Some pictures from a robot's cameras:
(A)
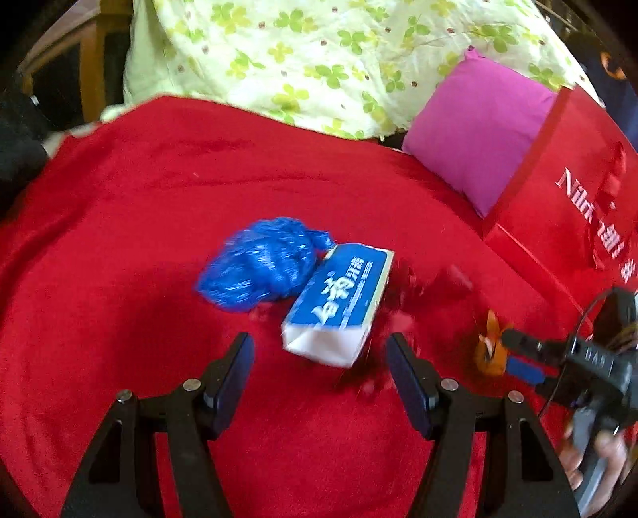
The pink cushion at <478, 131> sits 0.341 m from the camera.
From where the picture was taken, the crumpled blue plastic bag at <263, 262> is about 0.170 m away.
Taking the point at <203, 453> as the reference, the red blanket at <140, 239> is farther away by 0.181 m.
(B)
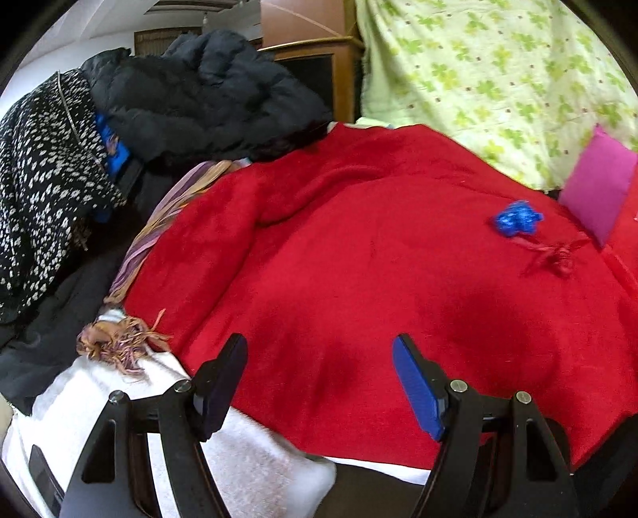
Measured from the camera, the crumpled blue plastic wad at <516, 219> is 0.329 m away.
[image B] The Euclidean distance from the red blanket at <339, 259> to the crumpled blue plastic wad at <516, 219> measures 0.346 m.
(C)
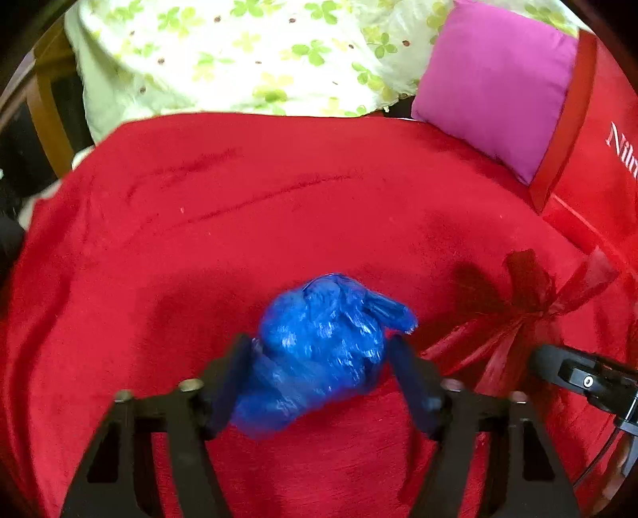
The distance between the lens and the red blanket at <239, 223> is 0.218 m.
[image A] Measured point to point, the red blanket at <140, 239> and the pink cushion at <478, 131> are 0.581 m apart.
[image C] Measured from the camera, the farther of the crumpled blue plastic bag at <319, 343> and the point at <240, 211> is the point at <240, 211>.
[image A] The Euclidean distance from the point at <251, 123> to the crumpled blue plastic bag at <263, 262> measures 0.389 m.
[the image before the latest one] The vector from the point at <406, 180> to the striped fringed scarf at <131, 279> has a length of 0.555 m.
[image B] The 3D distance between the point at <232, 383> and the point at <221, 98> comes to 0.586 m.
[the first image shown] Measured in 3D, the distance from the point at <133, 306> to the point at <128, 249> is 0.081 m.
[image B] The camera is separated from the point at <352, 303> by 0.271 m.
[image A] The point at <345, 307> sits 0.153 m from the camera.
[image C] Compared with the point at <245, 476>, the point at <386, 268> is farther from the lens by 0.081 m.
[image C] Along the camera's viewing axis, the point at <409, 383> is 0.080 m out.
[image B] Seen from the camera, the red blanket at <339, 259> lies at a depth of 0.314 m.
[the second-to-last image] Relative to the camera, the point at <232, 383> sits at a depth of 0.085 m.
